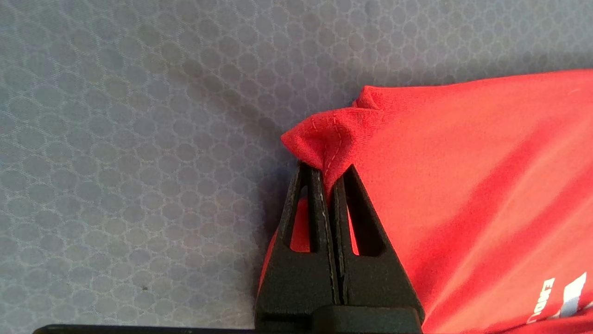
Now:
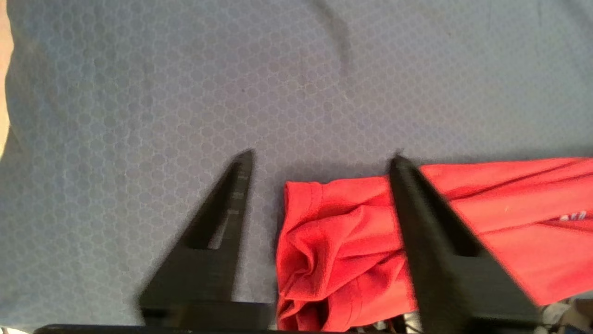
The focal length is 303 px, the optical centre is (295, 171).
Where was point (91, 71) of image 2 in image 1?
out of view
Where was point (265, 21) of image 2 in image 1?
[182, 170]
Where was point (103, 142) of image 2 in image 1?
out of view
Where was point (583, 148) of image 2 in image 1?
out of view
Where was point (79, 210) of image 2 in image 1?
out of view
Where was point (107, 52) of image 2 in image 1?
out of view
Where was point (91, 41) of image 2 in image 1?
out of view
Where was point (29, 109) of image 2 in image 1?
out of view
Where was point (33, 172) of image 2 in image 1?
out of view
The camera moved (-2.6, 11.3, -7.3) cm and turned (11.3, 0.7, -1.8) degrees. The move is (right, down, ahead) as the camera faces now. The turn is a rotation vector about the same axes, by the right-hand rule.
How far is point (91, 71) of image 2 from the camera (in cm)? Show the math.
Match in image 1: out of view, so can't triangulate
Depth ≈ 16.0 cm
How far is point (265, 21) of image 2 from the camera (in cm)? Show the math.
Match in image 1: (182, 170)
Lens distortion: small
With the camera's turn undone = (182, 170) rotated by (-11.3, -0.7, 1.8) degrees = (175, 227)
Parallax in y = 227 - 21 = 206 px
Pixels from centre = 227 - 171 = 56 px
Depth = (focal length × move down - pixels from centre × move ahead) / parallax = (303 × 11.3 - 56 × (-7.3)) / 206 = (3423.9 - (-408.8)) / 206 = 3832.7 / 206 = 18.6 cm
